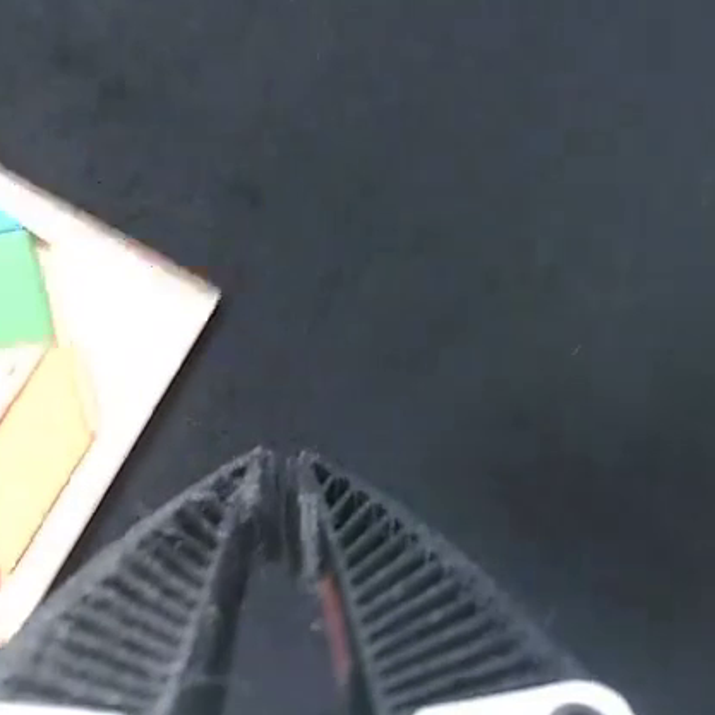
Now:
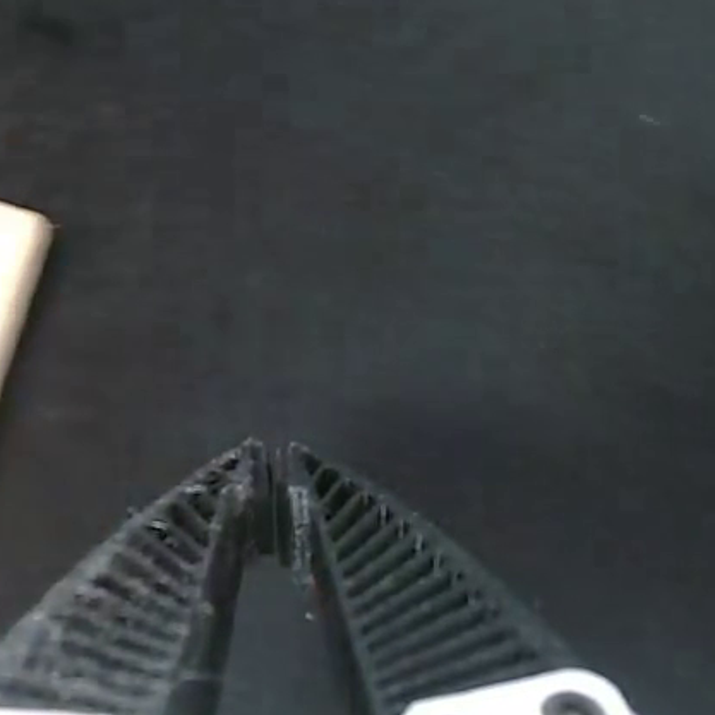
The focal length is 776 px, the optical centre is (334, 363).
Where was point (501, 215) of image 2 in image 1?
[484, 348]
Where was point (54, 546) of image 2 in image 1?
[169, 479]
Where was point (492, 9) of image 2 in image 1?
[514, 217]
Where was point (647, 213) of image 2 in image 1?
[573, 371]
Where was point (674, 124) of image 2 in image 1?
[606, 319]
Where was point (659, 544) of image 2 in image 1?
[522, 574]
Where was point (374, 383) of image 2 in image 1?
[380, 432]
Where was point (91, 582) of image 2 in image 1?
on the gripper
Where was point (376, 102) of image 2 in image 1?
[427, 257]
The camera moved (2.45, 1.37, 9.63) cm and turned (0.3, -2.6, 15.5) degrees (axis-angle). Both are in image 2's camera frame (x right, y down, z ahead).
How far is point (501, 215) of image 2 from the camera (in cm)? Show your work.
In image 1: (484, 348)
Lens distortion: small
Without the rotation = (484, 348) rotated by (-0.3, 2.6, -15.5) degrees = (511, 307)
Parallax in y = 307 - 215 = 92 px
Pixels from centre = 307 - 363 = -56 px
Depth = (focal length * move down - pixels from centre * move ahead) / parallax = (776 * 1.37 - (-56) * 9.63) / 92 = (1063.12 - (-539.28)) / 92 = 1602.4 / 92 = 17.4 cm
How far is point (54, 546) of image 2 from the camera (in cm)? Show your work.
In image 1: (169, 479)
Lens distortion: small
Without the rotation = (169, 479) rotated by (-0.3, 2.6, -15.5) degrees = (242, 517)
Parallax in x = 242 - 54 = 188 px
Pixels from centre = 242 - 334 = -92 px
Depth = (focal length * move right - pixels from centre * move ahead) / parallax = (776 * 2.45 - (-92) * 9.63) / 188 = (1901.2 - (-885.96)) / 188 = 2787.16 / 188 = 14.8 cm
